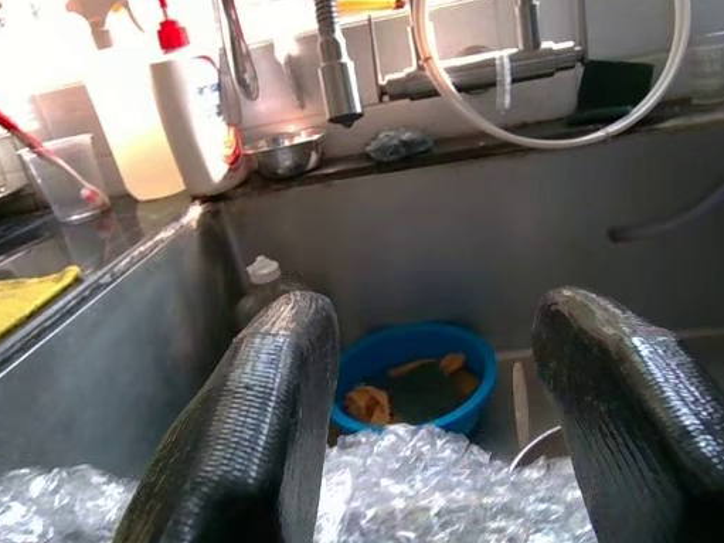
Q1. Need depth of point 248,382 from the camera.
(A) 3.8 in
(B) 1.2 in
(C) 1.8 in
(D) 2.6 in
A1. (D) 2.6 in

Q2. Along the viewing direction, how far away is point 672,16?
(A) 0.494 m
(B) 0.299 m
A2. (A) 0.494 m

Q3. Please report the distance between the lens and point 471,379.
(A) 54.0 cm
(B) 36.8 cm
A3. (A) 54.0 cm

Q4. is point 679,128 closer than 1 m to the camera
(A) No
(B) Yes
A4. (B) Yes

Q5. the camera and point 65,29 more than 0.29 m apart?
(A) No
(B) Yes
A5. (B) Yes

